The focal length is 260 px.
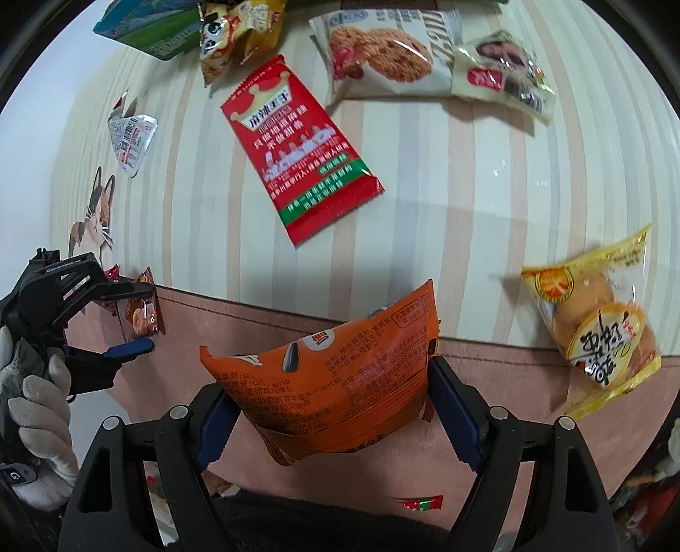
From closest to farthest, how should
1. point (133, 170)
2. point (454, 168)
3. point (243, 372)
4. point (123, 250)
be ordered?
point (243, 372) < point (454, 168) < point (133, 170) < point (123, 250)

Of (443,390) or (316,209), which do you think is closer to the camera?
(443,390)

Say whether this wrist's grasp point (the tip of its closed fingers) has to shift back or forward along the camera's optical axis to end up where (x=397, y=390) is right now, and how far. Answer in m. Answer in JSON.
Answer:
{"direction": "back", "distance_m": 0.037}

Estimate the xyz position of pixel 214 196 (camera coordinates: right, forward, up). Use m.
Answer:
(-0.088, 0.161, 0.064)

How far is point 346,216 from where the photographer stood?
14.0 cm

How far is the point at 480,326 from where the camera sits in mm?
131

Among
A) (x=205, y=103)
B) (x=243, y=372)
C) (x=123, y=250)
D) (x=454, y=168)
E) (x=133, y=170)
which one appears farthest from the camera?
(x=123, y=250)

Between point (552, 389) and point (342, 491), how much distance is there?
19.2 cm

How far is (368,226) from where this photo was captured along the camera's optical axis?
0.138 m

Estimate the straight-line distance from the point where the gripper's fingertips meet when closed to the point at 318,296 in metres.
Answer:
0.042

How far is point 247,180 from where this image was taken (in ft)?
0.499

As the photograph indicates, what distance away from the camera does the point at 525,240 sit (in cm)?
11.5

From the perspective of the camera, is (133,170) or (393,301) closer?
(393,301)

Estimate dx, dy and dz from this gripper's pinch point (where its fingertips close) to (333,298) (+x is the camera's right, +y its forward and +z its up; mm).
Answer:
(-5, 22, 30)

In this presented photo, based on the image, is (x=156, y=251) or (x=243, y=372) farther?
(x=156, y=251)

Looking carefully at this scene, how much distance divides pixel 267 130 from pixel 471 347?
0.177 meters

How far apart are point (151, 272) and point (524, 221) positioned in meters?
0.286

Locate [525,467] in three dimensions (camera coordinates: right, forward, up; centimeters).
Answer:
(15.1, 13.4, -14.6)

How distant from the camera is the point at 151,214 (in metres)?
0.184

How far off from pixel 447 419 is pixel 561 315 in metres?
0.078

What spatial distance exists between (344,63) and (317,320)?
152 millimetres

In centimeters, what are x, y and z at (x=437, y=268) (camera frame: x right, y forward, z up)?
(5.1, 13.3, 1.0)

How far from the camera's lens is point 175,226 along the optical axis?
17.7 centimetres

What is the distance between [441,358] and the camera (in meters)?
0.105

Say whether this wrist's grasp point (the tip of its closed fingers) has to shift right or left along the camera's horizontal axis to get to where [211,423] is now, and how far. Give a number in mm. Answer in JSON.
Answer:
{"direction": "left", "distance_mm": 43}

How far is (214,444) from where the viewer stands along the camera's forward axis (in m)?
0.067

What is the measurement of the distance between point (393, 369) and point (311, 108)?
14.3 centimetres
